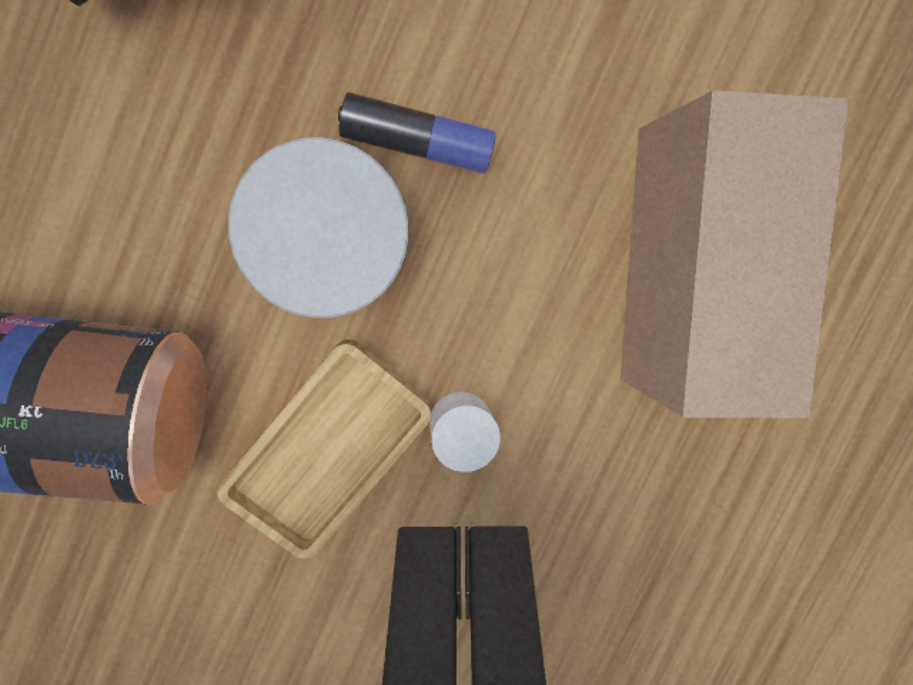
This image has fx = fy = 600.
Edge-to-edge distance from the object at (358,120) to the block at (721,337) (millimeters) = 52
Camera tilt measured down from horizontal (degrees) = 80
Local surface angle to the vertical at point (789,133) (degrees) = 90
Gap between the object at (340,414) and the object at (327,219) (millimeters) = 11
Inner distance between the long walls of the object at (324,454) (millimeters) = 35
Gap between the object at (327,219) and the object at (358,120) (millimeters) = 4
